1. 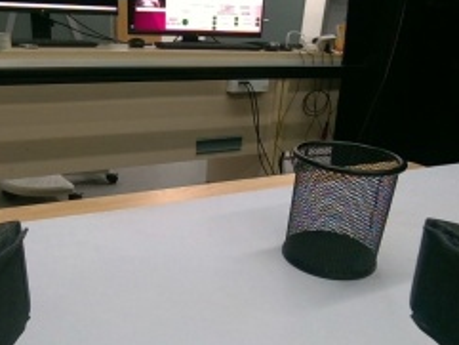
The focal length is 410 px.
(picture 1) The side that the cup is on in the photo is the right.
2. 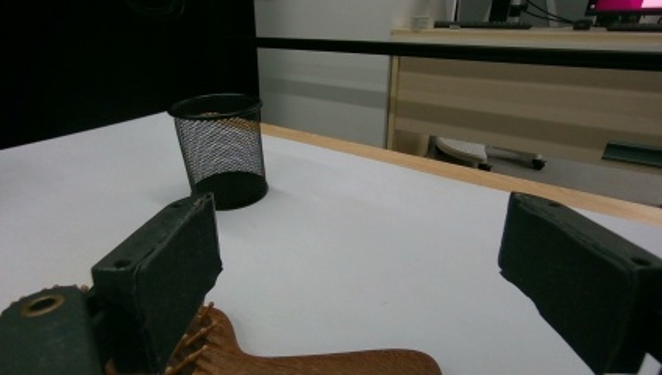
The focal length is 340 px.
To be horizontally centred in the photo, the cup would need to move right.
